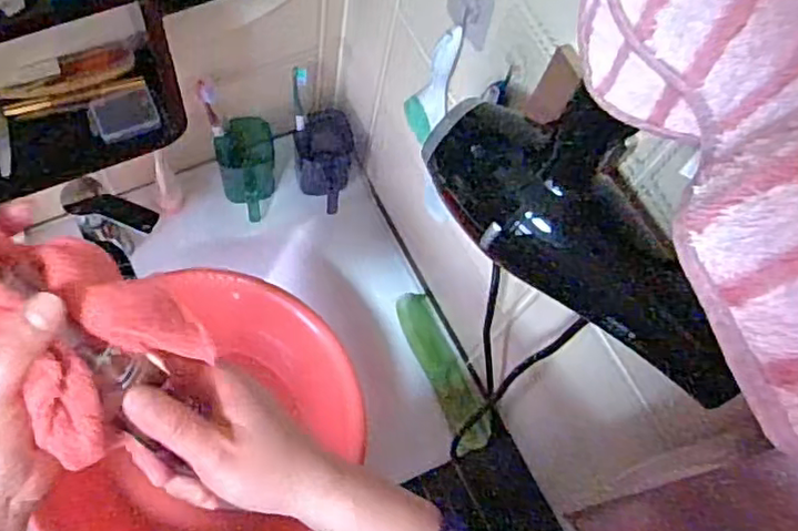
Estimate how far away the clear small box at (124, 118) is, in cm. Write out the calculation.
Edges: (90, 126), (155, 104)
True size ≈ 6.7 cm
Apparent size = √((155 - 90)² + (126 - 104)²) = 69 px
Focal length ≈ 680 px
Distance from the camera = focal length · true size / apparent size = 680 · 6.7 / 69 = 66.0 cm
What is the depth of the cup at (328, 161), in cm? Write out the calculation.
Edges: (322, 108), (331, 214)
True size ≈ 14.2 cm
Apparent size = √((331 - 322)² + (214 - 108)²) = 106 px
Distance from the camera = focal length · true size / apparent size = 680 · 14.2 / 106 = 91.1 cm
